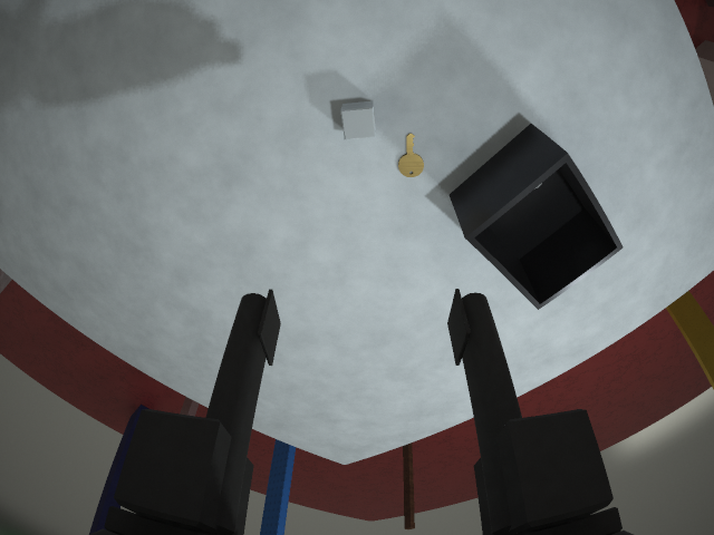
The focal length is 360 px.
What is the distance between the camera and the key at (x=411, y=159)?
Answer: 36.4cm
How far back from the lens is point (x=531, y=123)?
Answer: 33.0cm
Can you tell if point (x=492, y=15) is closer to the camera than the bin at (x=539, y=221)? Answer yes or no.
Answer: Yes
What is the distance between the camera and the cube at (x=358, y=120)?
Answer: 31.5cm
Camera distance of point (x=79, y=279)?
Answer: 50.6cm
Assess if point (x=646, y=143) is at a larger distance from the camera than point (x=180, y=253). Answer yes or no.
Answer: No
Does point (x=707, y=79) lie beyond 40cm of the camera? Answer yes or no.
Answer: Yes
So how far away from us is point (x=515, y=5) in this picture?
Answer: 25.4cm
